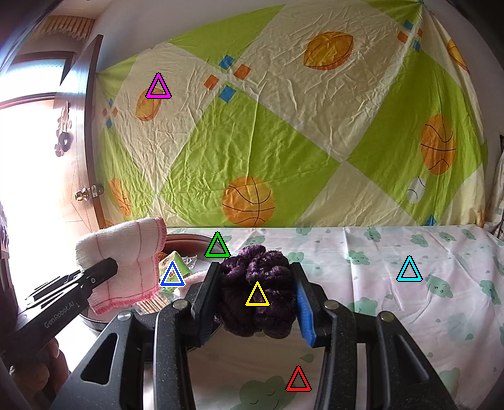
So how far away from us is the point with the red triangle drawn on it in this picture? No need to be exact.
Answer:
approximately 131 mm
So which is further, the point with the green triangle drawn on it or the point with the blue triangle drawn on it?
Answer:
the point with the green triangle drawn on it
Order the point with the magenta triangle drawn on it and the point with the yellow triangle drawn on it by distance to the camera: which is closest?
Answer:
the point with the yellow triangle drawn on it
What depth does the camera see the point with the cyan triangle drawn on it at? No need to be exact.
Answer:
approximately 243 mm
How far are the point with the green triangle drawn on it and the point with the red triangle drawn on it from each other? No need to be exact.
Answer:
approximately 240 mm
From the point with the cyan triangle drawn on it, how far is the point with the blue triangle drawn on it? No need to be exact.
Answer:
approximately 390 mm
